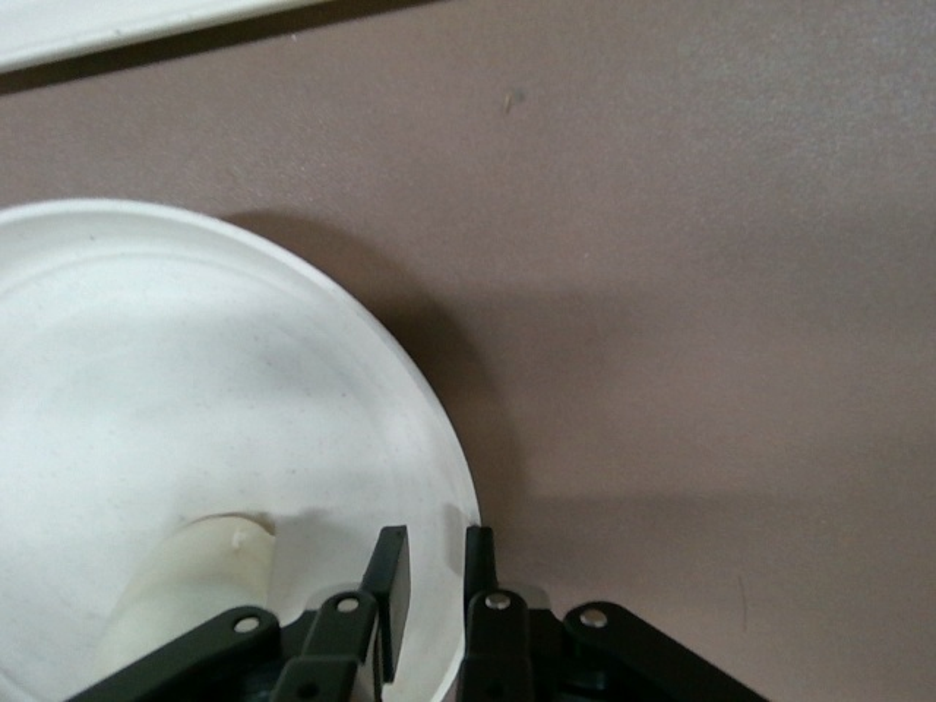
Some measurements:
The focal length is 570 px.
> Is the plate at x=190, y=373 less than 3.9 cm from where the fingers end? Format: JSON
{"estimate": false}
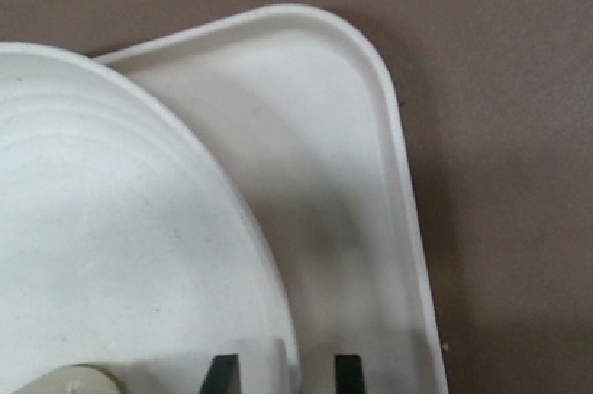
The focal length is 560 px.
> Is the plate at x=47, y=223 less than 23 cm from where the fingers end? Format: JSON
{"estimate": true}
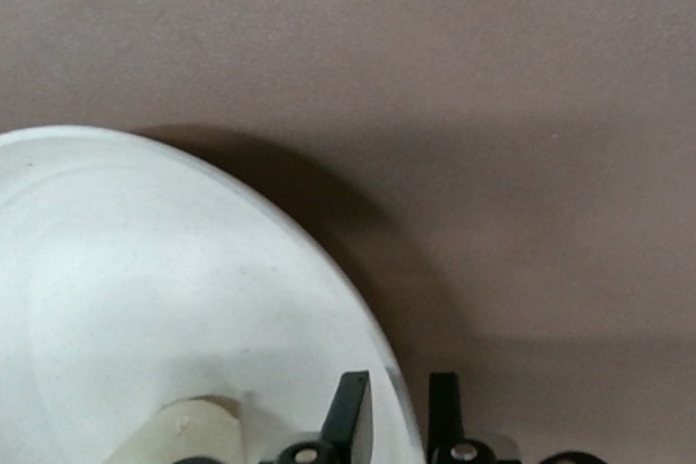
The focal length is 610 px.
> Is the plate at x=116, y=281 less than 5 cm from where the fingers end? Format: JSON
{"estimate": false}
